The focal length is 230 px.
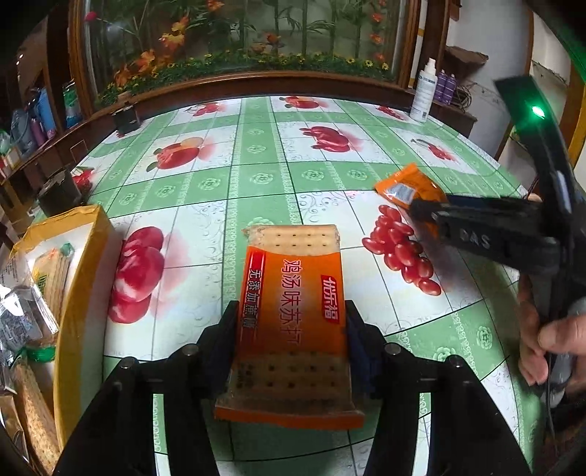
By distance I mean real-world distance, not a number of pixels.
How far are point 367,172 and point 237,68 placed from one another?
107.0 centimetres

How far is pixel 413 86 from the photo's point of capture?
0.98 metres

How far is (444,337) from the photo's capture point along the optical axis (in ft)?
0.39

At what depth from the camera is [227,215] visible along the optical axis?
182 millimetres

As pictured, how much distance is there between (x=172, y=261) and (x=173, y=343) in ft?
0.20

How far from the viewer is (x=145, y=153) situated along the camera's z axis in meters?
0.27

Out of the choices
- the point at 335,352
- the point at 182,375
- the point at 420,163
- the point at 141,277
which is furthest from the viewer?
the point at 420,163

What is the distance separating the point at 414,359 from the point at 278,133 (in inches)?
12.27

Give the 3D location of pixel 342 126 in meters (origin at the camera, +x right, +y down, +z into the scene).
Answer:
(0.084, -0.197, 0.327)

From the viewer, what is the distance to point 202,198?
19.5 cm

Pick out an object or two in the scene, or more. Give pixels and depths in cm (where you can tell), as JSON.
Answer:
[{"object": "cracker pack", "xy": [293, 293], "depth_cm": 11.4}, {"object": "fruit-print tablecloth", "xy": [256, 176], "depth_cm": 21.9}, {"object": "yellow box", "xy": [79, 278]}]

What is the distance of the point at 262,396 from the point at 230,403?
0.048ft

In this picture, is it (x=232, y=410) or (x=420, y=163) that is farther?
(x=420, y=163)

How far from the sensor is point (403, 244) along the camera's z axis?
16.9 centimetres

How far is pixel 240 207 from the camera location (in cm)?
18.8

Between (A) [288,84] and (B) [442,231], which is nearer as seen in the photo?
(B) [442,231]

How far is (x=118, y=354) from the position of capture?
0.10 meters

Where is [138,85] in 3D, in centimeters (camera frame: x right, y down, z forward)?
(-77.7, -81.8, 72.2)
